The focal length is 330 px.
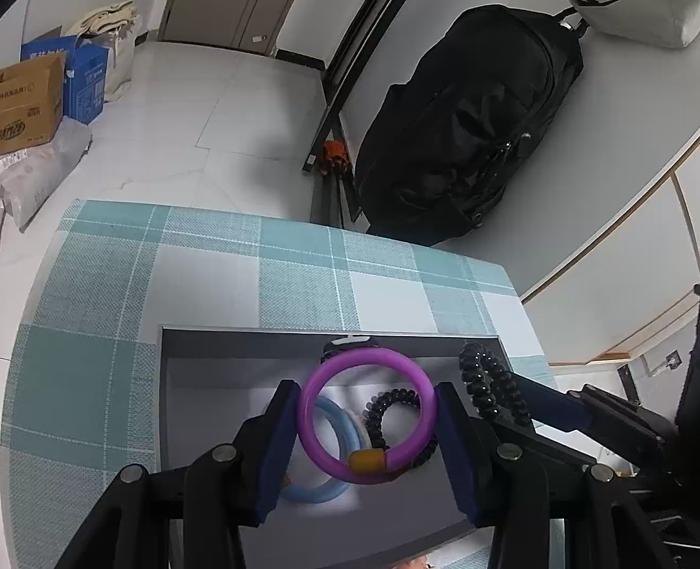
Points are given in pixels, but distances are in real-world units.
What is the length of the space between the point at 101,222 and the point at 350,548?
0.26m

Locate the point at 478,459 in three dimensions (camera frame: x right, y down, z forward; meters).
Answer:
(0.033, 0.044, 0.070)

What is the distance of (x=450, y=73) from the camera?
381 mm

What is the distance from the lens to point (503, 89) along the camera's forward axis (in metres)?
0.32

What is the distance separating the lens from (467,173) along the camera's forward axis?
41.3cm

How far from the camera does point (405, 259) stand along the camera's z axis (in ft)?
0.97

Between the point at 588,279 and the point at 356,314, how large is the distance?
0.42 meters

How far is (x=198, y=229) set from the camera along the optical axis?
0.22 m

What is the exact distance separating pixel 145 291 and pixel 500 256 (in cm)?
47.7

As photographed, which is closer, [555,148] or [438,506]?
[438,506]

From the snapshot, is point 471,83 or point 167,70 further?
point 167,70

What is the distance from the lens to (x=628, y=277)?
1.443 feet

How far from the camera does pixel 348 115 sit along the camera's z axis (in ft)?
4.01

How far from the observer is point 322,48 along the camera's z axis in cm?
186.8

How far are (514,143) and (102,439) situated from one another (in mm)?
496

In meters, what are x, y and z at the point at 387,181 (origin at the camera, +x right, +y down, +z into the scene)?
(0.058, -0.164, 0.496)

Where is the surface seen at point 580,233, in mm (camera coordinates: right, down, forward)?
(300, -74, 347)

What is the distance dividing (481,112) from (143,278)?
1.317 feet

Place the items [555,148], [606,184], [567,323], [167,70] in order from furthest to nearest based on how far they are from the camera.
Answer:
1. [167,70]
2. [567,323]
3. [555,148]
4. [606,184]

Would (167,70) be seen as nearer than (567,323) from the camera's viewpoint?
No

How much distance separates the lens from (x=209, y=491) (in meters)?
0.06

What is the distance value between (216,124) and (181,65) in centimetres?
77.0

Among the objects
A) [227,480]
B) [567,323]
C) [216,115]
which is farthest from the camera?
[216,115]
